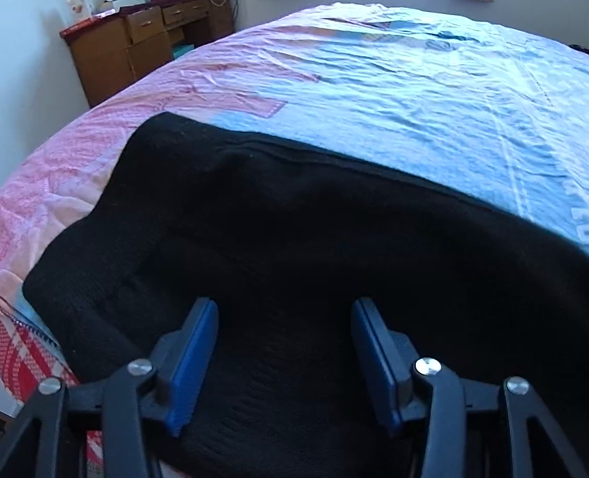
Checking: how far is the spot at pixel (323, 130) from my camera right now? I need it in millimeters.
roughly 247 mm
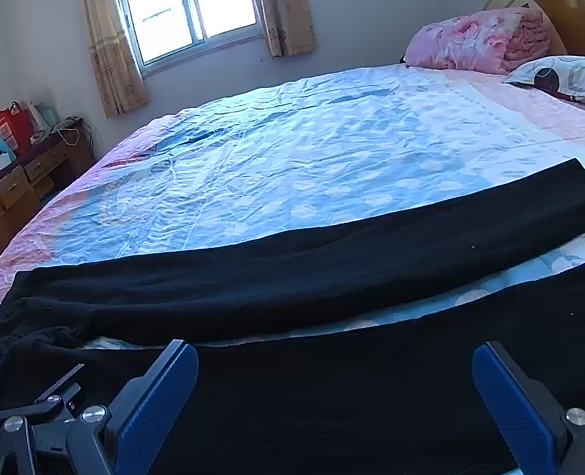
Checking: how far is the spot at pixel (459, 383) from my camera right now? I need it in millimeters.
roughly 177 mm
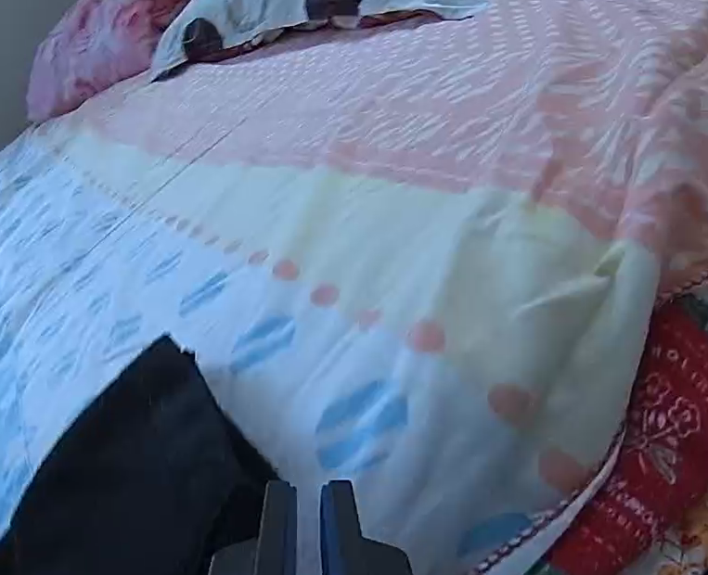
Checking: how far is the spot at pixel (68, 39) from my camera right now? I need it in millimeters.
roughly 1111 mm
